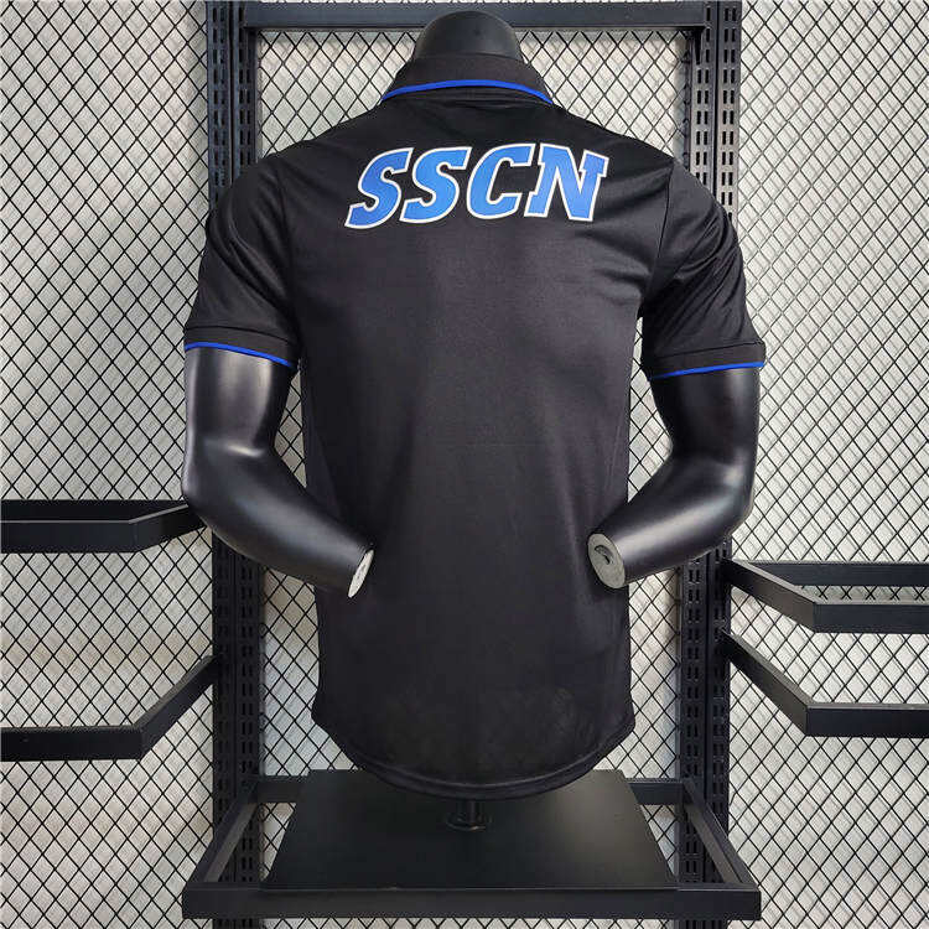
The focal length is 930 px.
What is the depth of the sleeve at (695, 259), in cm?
99.0
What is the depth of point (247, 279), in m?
0.938
